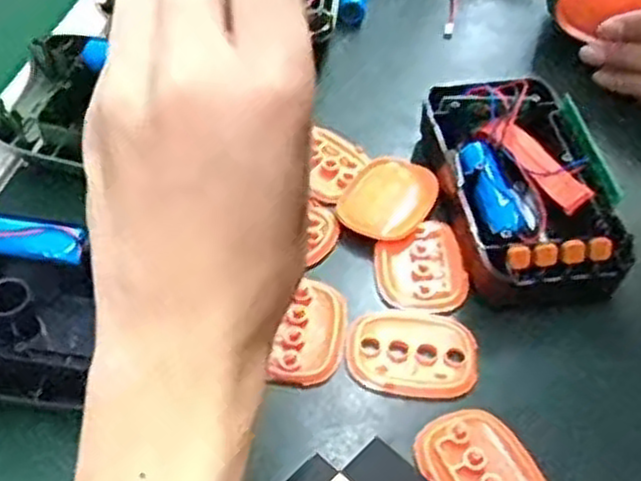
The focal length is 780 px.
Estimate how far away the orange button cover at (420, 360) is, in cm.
38.7
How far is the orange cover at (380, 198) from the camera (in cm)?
44.1
